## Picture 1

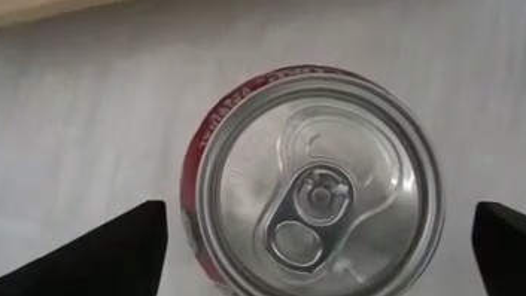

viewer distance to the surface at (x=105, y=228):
3.5 inches
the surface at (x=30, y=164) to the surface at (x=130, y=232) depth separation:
5.2 inches
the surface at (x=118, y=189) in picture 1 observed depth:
8.7 inches
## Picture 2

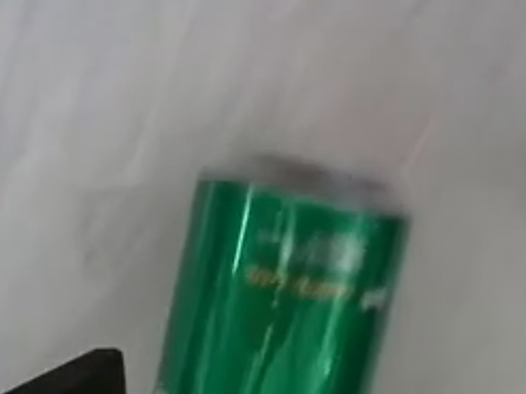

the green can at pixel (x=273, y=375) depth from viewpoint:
7.0 inches
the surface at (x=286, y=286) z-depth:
6.9 inches
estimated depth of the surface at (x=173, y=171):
9.2 inches
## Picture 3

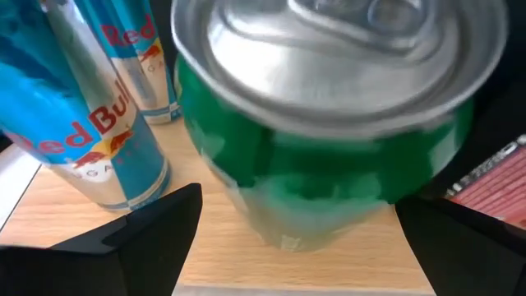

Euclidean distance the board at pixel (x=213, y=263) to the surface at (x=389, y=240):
4.1 inches
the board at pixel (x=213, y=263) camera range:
6.0 inches
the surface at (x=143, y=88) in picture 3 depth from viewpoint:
7.2 inches
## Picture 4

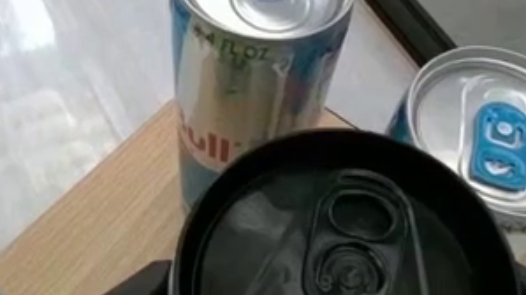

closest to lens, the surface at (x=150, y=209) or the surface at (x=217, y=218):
the surface at (x=217, y=218)
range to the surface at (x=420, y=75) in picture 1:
9.0 inches
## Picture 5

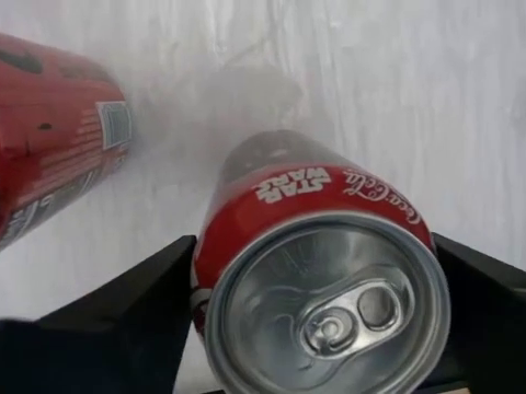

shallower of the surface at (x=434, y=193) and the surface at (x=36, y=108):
the surface at (x=36, y=108)
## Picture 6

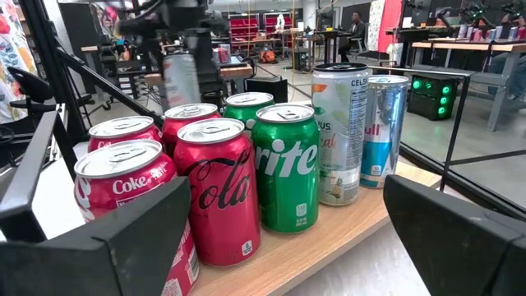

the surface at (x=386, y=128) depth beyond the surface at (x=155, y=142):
4.5 inches
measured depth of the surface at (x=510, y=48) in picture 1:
9.1 inches
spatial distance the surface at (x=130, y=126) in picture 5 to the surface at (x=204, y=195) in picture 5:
2.0 inches
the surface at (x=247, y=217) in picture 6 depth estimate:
9.2 inches
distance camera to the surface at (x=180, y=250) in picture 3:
3.5 inches
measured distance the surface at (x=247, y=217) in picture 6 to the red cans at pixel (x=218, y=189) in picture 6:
1.7 inches
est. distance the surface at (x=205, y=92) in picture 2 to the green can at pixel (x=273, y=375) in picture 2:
4.0 inches
